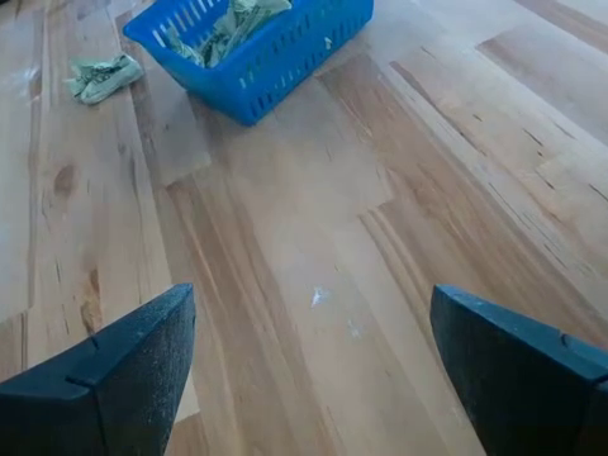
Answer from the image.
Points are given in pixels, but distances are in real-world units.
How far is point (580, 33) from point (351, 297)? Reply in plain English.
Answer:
About 8.2 inches, straight-line.
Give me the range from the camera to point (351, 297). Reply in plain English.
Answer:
7.6 inches.
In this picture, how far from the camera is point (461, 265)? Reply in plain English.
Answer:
The camera is 7.5 inches from point (461, 265).
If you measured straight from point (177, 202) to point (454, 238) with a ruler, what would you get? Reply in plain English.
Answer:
My estimate is 6.4 inches.
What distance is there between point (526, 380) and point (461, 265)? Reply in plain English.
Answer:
Looks like 4.7 inches.
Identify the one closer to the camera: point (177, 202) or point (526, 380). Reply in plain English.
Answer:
Point (526, 380), it seems.
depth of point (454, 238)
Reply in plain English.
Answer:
Its depth is about 7.8 inches.
